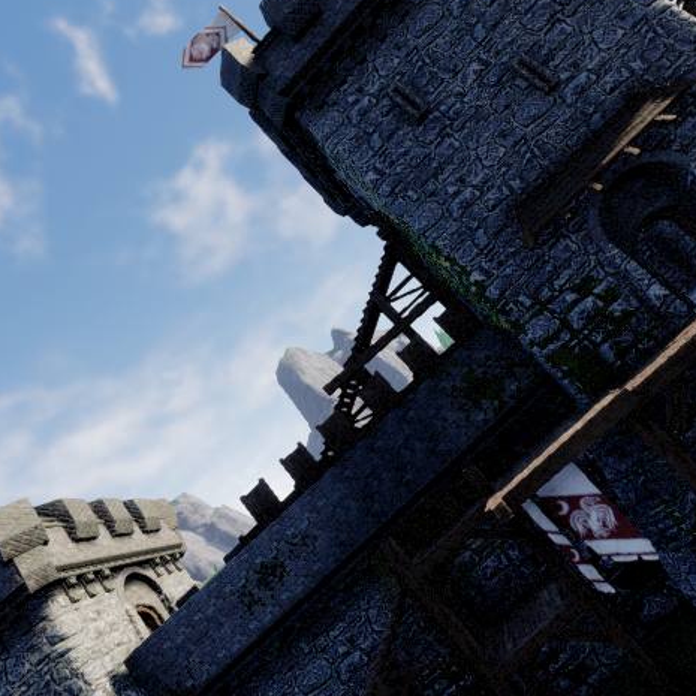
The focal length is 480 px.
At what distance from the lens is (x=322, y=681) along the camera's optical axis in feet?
52.1

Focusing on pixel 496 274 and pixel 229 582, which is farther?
pixel 229 582

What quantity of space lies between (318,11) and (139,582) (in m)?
24.3

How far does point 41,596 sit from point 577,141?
75.1 feet

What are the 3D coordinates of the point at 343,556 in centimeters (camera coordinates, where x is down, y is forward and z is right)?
(702, 1596, -9)

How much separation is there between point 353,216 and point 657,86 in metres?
15.2

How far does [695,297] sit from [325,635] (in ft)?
56.4

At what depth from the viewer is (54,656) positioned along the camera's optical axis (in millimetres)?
16260

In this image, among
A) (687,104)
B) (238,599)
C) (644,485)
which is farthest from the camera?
(238,599)

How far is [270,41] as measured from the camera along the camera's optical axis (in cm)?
1729

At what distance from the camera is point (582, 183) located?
42.9ft

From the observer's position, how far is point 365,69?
16.6 meters

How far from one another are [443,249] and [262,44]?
33.1 feet

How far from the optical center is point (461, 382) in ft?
52.6

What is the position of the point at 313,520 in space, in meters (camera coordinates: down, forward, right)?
(5.97, 16.50, -1.13)

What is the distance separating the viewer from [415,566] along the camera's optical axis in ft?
40.8

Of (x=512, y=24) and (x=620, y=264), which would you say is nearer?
(x=620, y=264)

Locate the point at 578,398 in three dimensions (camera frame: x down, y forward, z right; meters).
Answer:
(1.57, 14.13, 7.08)

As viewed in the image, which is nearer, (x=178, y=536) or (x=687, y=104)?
(x=687, y=104)

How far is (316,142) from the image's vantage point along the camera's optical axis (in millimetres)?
17784

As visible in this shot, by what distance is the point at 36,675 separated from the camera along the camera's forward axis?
1615 centimetres

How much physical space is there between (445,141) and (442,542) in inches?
477

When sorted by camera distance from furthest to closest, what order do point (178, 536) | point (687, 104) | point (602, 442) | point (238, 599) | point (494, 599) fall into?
point (178, 536)
point (238, 599)
point (494, 599)
point (687, 104)
point (602, 442)
